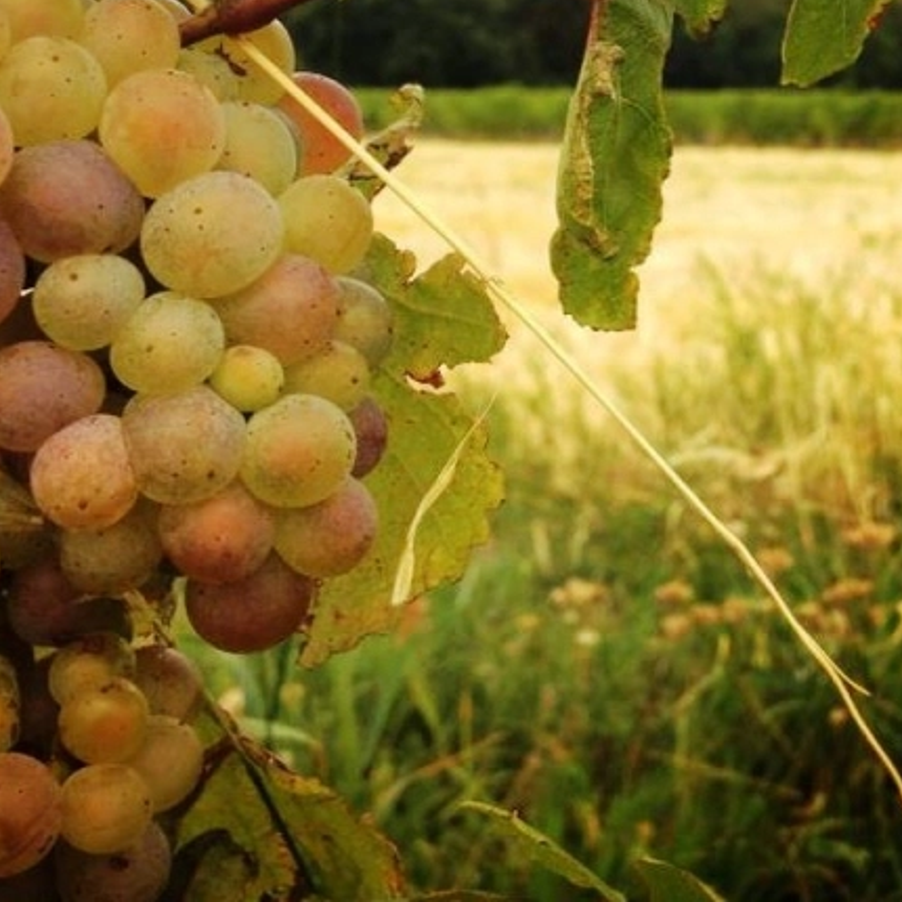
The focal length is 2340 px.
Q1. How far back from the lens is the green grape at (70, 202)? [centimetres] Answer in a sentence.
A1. The green grape at (70, 202) lies at roughly 25.4 cm from the camera.

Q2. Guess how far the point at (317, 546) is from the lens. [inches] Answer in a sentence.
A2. The camera is separated from the point at (317, 546) by 10.2 in.

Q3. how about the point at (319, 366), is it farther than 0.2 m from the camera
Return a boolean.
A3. True

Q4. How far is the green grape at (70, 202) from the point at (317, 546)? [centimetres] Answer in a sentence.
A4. From the green grape at (70, 202) to the point at (317, 546) it is 4.7 cm.

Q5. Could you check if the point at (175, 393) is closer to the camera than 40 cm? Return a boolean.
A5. True

